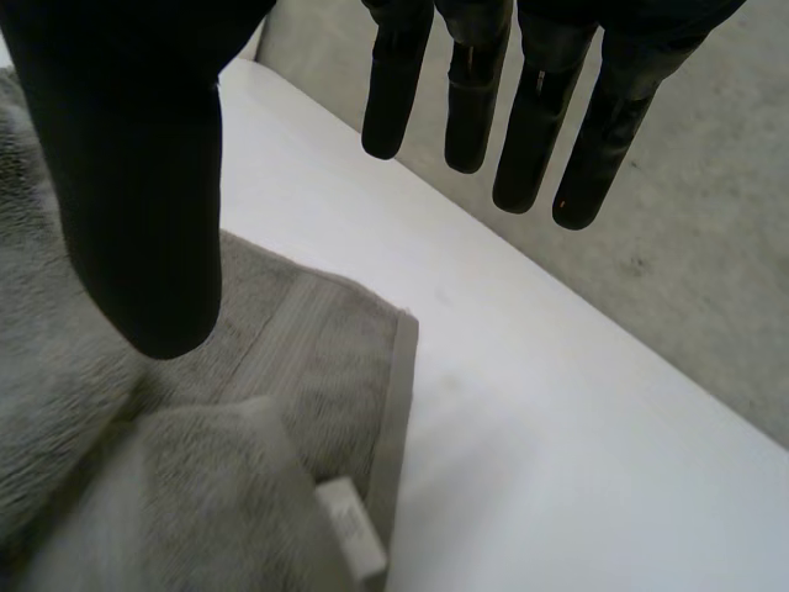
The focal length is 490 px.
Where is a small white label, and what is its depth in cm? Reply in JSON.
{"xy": [351, 524], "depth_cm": 22.1}
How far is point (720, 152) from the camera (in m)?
0.518
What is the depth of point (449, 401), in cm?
33.8
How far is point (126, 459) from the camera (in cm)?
20.4
